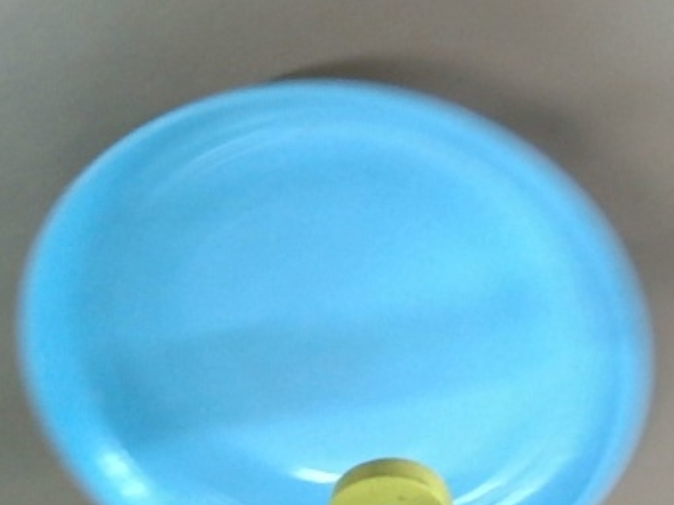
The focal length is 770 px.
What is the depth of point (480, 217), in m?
0.24
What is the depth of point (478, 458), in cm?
28.4
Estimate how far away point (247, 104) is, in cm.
21.0
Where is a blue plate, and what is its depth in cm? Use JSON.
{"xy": [305, 279], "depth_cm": 25.1}
